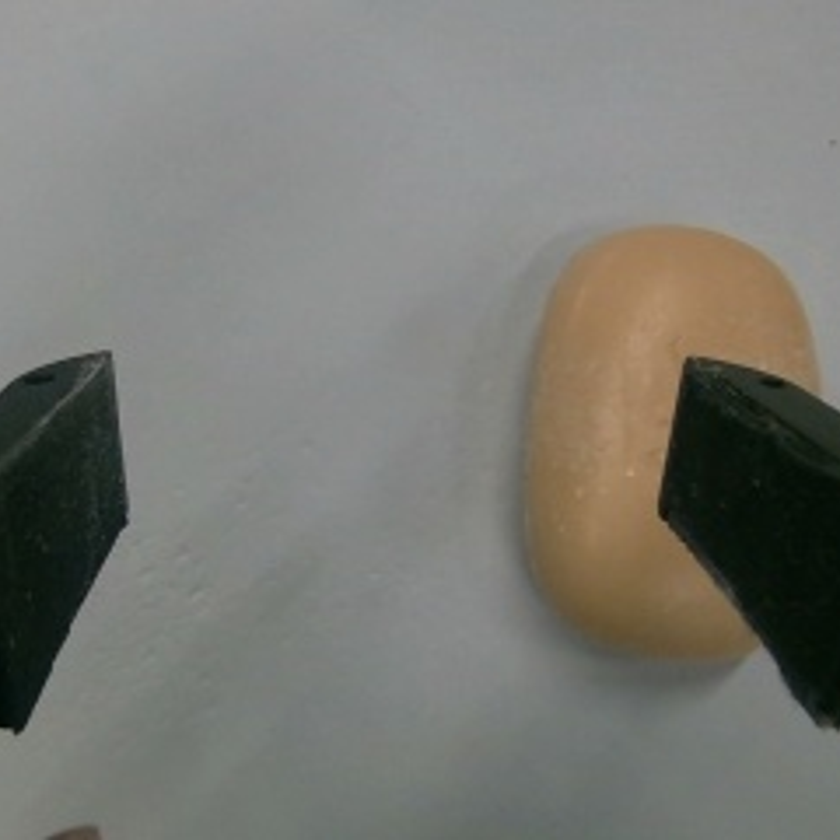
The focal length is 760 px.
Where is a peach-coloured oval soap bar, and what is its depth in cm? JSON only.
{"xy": [670, 292], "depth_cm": 15.5}
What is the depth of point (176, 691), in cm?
16.6
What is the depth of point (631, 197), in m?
0.191
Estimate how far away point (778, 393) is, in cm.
9.1
